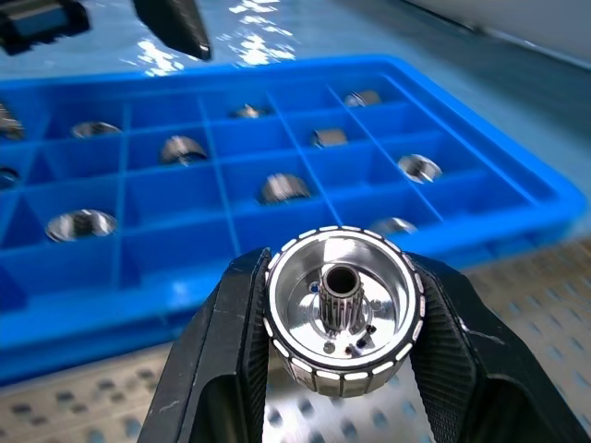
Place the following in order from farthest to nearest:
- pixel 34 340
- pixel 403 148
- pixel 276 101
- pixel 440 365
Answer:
pixel 276 101 > pixel 403 148 > pixel 34 340 > pixel 440 365

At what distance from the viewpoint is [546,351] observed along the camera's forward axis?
0.601ft

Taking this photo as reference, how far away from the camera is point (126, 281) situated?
173 mm

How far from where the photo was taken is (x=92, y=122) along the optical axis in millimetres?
272

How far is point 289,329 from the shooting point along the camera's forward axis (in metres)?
0.081

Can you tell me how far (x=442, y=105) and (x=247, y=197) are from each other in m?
0.160

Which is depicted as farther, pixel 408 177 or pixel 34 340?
pixel 408 177

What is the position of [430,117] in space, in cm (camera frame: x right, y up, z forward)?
(10.6, 8.0, 27.5)

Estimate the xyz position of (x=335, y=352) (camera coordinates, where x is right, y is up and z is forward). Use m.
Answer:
(0.009, -0.027, 0.075)

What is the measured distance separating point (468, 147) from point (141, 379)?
23.4 centimetres

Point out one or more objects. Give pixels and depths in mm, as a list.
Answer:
- metal roller [342,309]: 77 mm

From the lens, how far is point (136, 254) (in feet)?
0.614

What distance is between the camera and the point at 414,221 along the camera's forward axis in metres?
0.218

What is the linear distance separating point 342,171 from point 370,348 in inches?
7.56

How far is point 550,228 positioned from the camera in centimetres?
17.9

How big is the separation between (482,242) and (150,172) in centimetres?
18.5

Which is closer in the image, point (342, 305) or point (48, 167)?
point (342, 305)

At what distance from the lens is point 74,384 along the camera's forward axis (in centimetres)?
14.4
